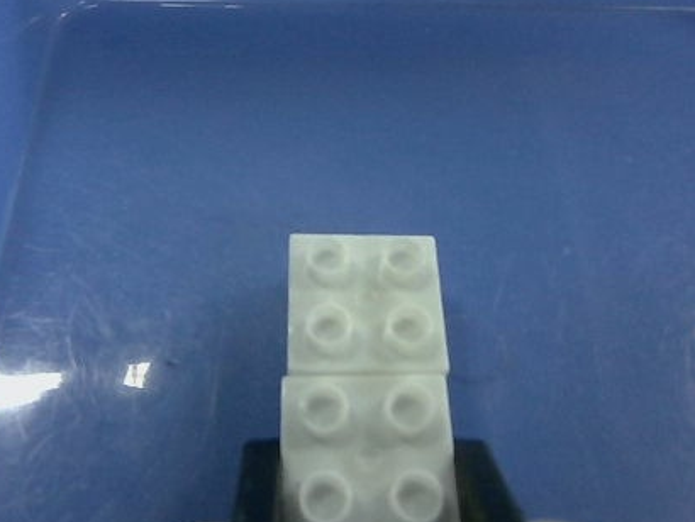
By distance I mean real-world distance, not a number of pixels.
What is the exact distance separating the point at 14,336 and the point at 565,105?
0.157 meters

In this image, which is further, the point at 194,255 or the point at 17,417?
the point at 194,255

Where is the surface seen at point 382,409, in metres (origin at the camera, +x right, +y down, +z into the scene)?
(0.006, 0.027, 0.149)

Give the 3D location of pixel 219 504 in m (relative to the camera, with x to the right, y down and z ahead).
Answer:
(-0.026, 0.049, 0.161)

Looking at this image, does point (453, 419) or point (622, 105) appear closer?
point (453, 419)

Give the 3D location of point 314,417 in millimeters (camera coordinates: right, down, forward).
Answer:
(-6, 29, 148)

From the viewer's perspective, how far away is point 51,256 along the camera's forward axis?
188 mm

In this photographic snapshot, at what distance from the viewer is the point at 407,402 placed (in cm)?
15.0

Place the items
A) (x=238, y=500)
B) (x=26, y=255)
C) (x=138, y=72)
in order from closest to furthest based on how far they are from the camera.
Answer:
(x=238, y=500)
(x=26, y=255)
(x=138, y=72)

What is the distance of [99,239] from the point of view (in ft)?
0.627

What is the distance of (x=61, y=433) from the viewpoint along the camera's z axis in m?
0.166

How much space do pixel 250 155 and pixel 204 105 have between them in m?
0.022

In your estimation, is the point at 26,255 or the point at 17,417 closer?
the point at 17,417

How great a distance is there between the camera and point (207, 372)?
175 mm

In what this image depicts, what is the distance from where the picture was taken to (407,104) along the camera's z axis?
0.221 meters

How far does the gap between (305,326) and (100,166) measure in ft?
0.269

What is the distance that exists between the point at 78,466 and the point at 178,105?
101 mm

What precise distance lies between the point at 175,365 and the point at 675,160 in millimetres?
142

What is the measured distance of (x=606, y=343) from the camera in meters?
0.186

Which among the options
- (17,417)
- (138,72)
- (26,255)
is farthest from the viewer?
(138,72)

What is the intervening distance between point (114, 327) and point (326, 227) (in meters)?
0.056

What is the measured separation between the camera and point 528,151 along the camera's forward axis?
0.215 metres

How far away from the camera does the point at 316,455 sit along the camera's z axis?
145mm
